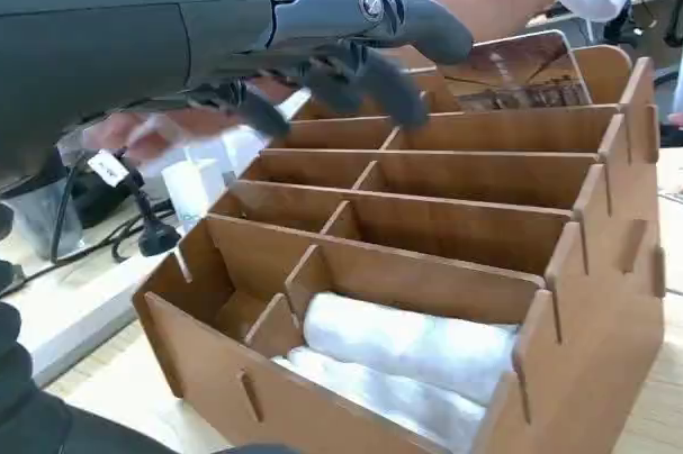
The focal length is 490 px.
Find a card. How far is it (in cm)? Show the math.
Pixel: (520, 72)
Endpoints: (449, 88), (576, 66)
Size in pixels = √((576 - 449)² + (88 - 66)²) = 129 px
Real size ≈ 5.2 cm
Depth = focal length · real size / size in pixels = 490 · 5.2 / 129 = 19.8 cm
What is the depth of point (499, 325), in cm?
15.0
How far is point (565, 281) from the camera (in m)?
0.141
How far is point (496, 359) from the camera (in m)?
0.141
